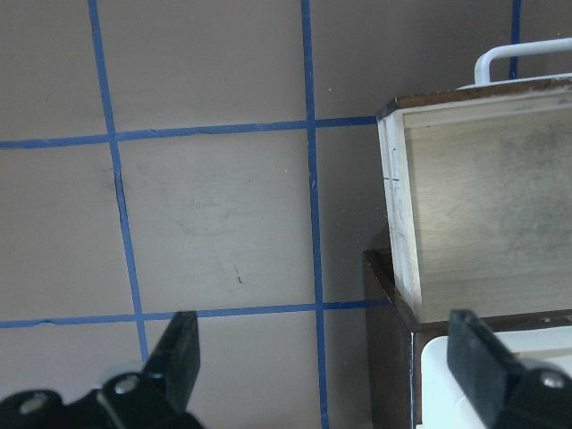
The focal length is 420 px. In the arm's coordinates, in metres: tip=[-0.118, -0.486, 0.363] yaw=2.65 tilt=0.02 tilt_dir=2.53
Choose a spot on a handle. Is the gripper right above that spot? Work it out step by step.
Handle: pixel (547, 46)
Spot straight below the gripper: (303, 183)
Offset right in the picture ~ 0.205 m
Offset up in the picture ~ 0.132 m
Picture right, in the arm's axes = (cos(yaw), sin(yaw)) = (cos(2.65), sin(2.65)) = (-0.882, 0.472)
Picture up, in the arm's axes = (-sin(yaw), cos(yaw)) = (-0.472, -0.882)
Move = offset right * picture right + offset up * picture up = 0.205 * (-0.882, 0.472) + 0.132 * (-0.472, -0.882) = (-0.243, -0.020) m
New position = tip + move = (-0.118, -0.486) + (-0.243, -0.020) = (-0.361, -0.506) m
Distance to move = sqrt((-0.243)**2 + (-0.020)**2) = 0.244 m
Lined up (within 0.02 m)? 0.244 >= 0.02, so no
